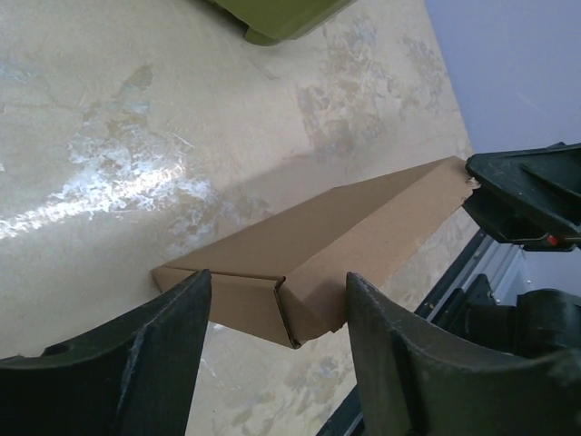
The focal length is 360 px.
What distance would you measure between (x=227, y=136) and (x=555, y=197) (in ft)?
0.820

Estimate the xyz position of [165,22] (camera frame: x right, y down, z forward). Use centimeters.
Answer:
(-10.3, -15.6, 27.6)

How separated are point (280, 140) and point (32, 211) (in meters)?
0.205

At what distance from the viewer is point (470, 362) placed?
60mm

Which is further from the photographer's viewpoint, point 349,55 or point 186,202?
point 349,55

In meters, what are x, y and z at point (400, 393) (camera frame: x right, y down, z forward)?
(0.021, 0.035, 0.071)

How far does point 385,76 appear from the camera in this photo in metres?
0.476

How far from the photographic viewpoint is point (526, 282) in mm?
708

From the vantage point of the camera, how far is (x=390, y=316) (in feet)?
0.311

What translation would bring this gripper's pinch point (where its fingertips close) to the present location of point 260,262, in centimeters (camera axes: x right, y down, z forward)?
(-1.0, -0.4, 3.0)

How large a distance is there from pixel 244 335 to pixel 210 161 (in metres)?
0.142

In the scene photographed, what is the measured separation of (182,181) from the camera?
267mm

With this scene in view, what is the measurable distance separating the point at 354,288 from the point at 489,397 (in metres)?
0.080

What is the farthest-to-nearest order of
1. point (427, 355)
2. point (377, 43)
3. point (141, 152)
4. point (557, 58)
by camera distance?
point (557, 58) > point (377, 43) > point (141, 152) > point (427, 355)

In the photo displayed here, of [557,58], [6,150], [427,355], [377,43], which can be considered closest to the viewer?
[427,355]

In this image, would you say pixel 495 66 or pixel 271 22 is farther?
pixel 495 66

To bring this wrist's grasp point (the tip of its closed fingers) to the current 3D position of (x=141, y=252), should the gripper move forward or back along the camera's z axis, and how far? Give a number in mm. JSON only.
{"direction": "forward", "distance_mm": 92}

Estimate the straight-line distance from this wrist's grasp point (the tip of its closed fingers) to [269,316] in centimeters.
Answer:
2.1

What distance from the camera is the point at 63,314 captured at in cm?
20.6

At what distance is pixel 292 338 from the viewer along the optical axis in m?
0.152

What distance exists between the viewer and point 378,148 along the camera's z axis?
440 mm

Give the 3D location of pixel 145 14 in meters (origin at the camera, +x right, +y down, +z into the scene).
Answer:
(-0.114, -0.156, 0.266)

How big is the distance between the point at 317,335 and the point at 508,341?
1.348 ft

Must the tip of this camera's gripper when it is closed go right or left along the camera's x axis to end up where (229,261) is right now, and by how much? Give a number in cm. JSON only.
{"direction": "left", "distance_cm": 3.0}

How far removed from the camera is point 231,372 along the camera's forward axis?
271mm

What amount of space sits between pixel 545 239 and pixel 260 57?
287 millimetres

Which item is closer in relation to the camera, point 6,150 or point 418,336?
point 418,336
